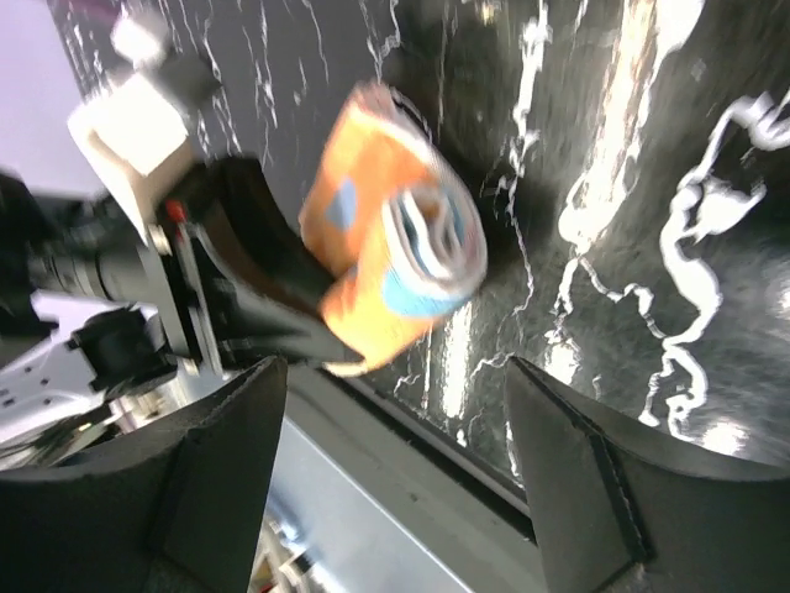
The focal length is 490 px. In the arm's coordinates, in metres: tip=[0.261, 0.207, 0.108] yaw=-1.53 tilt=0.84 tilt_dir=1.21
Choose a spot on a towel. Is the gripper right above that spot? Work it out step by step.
Towel: at (388, 219)
Spot straight below the gripper: (559, 258)
Offset right in the image: about -0.048 m
Offset up in the image: about 0.020 m
Image right, in the arm's axes = (cos(yaw), sin(yaw)) = (cos(-1.53), sin(-1.53)) = (0.041, -0.999)
Image up, in the arm's axes = (-sin(yaw), cos(yaw)) = (0.999, 0.041)
Move = offset right * image right + offset up * image up = -0.048 * (0.041, -0.999) + 0.020 * (0.999, 0.041) = (0.018, 0.049) m
New position = tip + move = (0.261, 0.207) + (0.018, 0.049) = (0.279, 0.256) m
Length of the move = sqrt(0.018^2 + 0.049^2) = 0.052 m
Lined up (within 0.02 m)? 0.052 >= 0.02, so no
